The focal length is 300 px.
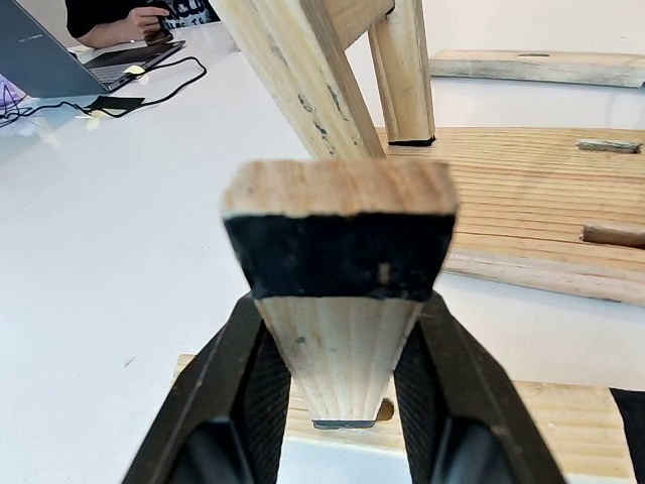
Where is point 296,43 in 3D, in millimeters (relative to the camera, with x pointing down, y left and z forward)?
(-83, 13, 116)

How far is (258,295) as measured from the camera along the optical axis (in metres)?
0.054

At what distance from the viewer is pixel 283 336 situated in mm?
63

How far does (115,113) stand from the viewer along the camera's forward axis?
1.758ft

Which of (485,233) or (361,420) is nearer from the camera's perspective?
(361,420)

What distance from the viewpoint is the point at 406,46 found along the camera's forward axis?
211mm

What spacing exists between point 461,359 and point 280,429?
0.047 m

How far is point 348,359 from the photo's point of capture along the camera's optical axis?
0.069 meters

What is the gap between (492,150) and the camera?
0.239 metres

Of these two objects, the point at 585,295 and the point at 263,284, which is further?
the point at 585,295

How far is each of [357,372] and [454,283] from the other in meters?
0.137

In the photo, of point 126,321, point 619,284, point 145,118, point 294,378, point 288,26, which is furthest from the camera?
point 145,118

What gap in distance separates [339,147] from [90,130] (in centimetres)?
58.9

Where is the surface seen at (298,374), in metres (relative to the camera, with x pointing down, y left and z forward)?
(0.029, 0.008, 0.078)

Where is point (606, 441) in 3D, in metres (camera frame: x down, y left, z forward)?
(0.067, -0.103, 0.112)

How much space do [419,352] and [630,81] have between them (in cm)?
38.2

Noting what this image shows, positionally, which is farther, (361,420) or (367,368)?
(361,420)

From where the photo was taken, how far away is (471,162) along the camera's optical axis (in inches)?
9.29

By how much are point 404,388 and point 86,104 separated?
2.623 feet

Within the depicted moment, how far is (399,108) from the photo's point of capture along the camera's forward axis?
9.48 inches

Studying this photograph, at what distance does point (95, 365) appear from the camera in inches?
8.33

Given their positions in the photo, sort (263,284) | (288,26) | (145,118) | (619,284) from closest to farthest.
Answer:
(263,284) → (288,26) → (619,284) → (145,118)

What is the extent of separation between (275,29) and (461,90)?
0.300 metres
